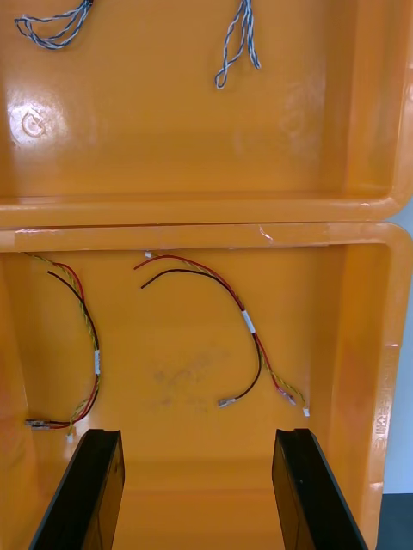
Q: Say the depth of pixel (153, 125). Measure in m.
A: 0.27 metres
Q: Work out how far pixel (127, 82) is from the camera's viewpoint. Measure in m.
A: 0.26 metres
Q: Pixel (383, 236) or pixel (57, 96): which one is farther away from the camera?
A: Pixel (57, 96)
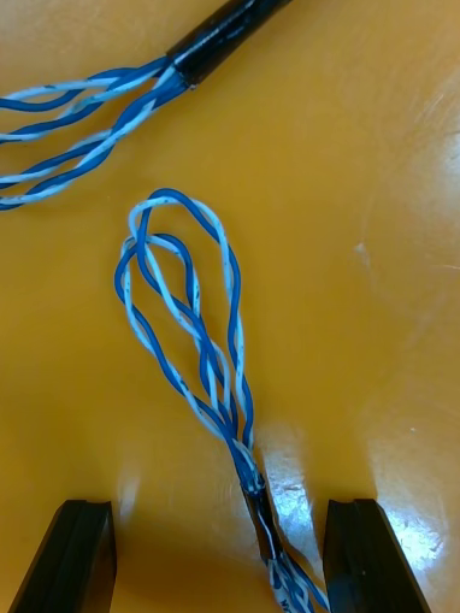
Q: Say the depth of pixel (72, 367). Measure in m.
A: 0.09 metres
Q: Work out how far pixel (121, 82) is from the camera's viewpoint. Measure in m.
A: 0.06 metres
